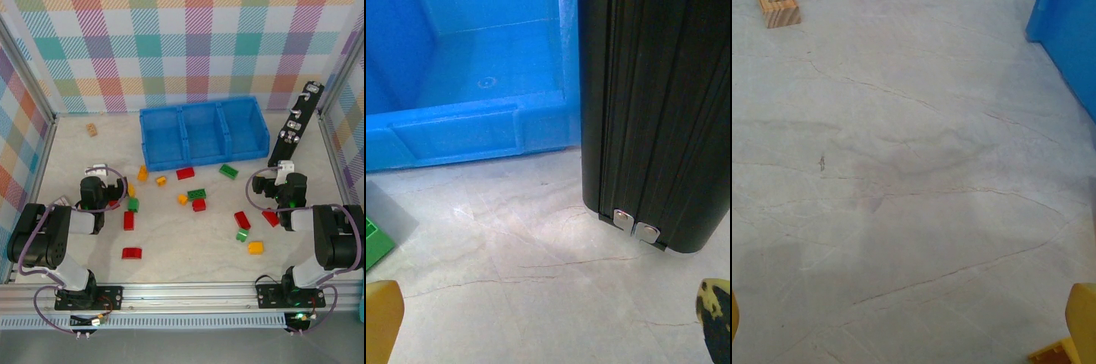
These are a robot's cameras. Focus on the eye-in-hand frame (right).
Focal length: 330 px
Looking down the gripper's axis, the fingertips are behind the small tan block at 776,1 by 243 mm.
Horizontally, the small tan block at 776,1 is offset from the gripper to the left.
